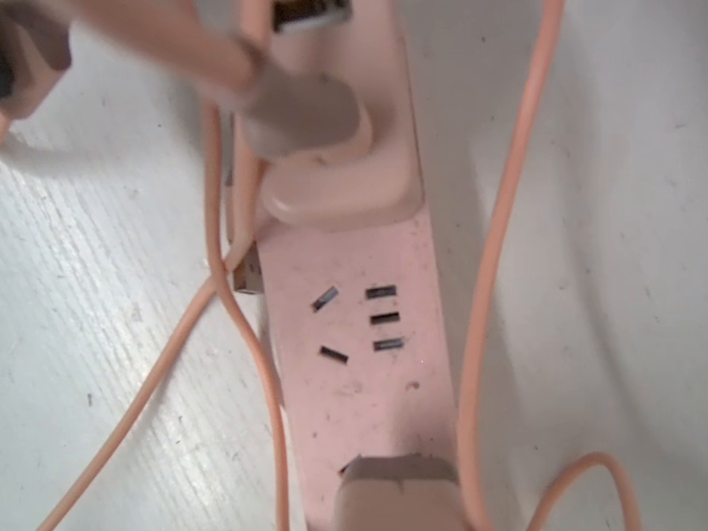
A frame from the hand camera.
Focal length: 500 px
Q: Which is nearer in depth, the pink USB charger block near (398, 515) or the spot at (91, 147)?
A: The pink USB charger block near (398, 515)
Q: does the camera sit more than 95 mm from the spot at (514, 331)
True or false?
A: True
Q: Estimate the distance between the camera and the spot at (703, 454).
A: About 150 mm
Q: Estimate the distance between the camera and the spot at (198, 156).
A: About 158 mm
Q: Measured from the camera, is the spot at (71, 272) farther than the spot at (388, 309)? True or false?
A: True
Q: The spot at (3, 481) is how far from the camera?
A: About 168 mm
